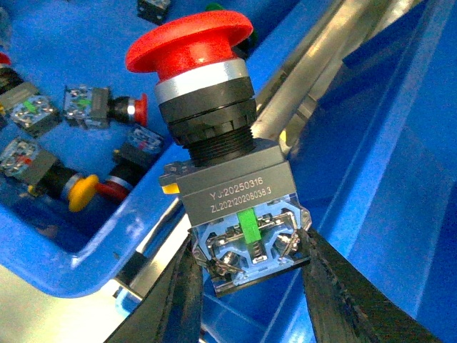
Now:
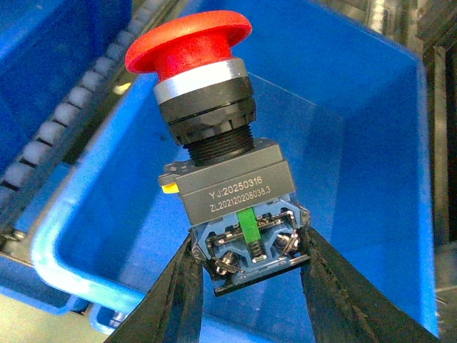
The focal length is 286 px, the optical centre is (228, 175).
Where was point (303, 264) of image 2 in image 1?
on the gripper
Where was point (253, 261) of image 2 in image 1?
moved
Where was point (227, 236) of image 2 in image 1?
moved
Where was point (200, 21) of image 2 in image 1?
moved
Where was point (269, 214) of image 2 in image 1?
moved
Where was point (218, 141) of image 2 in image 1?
moved
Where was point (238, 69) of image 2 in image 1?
moved
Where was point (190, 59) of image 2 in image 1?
moved
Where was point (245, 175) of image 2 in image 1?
moved
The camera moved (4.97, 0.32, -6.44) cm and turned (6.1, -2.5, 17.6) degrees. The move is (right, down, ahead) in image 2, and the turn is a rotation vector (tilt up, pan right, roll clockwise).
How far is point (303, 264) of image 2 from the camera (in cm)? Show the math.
Same point in image 1: it moves with the camera, so can't triangulate
Depth by eye ≈ 8.7 cm
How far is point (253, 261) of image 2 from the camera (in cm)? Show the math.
Same point in image 1: it moved, so can't triangulate
Depth by eye ≈ 8.8 cm
